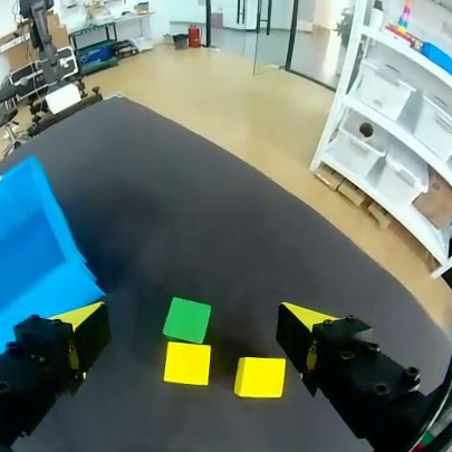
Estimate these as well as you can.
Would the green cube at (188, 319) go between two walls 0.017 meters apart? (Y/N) N
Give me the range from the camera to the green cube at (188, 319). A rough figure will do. 16 centimeters
